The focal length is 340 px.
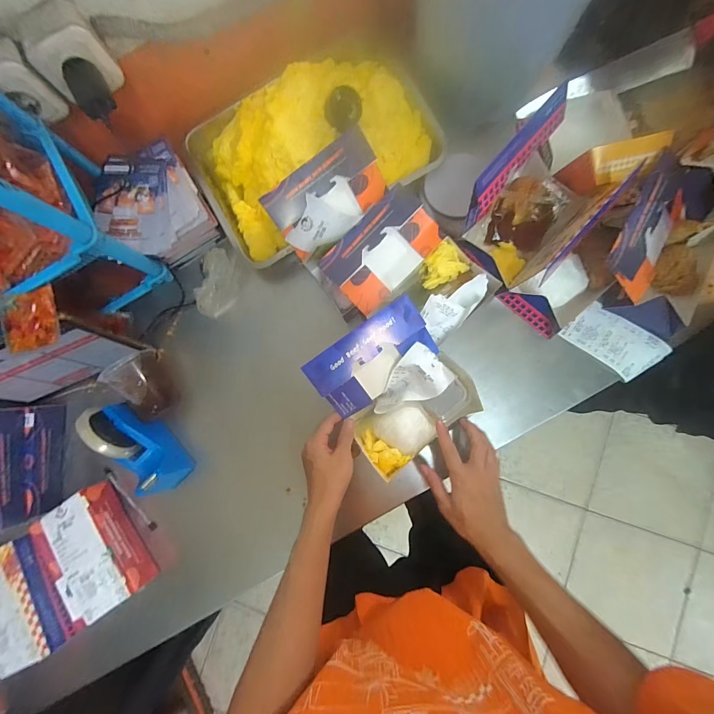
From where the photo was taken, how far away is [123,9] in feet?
1.46

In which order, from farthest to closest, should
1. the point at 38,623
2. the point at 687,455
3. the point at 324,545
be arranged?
1. the point at 687,455
2. the point at 38,623
3. the point at 324,545

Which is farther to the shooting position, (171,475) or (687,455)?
(687,455)

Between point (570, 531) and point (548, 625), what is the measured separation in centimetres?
112.8

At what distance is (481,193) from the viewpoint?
407mm

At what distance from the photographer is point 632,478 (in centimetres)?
125.7

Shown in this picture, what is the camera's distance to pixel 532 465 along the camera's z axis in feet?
4.13

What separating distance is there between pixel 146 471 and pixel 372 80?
722 mm

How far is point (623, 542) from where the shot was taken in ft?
4.15

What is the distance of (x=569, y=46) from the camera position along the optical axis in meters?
0.55

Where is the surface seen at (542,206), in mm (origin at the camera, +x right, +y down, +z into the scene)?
(267, -217, 490)

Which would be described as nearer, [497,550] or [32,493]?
[497,550]

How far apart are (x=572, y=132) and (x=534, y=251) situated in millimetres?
216

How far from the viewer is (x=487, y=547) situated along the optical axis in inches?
16.42

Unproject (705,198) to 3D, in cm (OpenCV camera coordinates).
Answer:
(49.2, -22.4, 48.0)

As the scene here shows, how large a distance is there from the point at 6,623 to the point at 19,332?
444 millimetres

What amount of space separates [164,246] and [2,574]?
55.2 cm

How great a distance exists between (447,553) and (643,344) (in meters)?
0.60

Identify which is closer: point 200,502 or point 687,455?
point 200,502

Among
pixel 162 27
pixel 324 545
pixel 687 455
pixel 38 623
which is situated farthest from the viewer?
pixel 687 455

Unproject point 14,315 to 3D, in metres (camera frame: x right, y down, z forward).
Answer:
(-0.439, -0.054, 0.436)

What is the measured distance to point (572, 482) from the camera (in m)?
1.26

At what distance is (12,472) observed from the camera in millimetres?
516
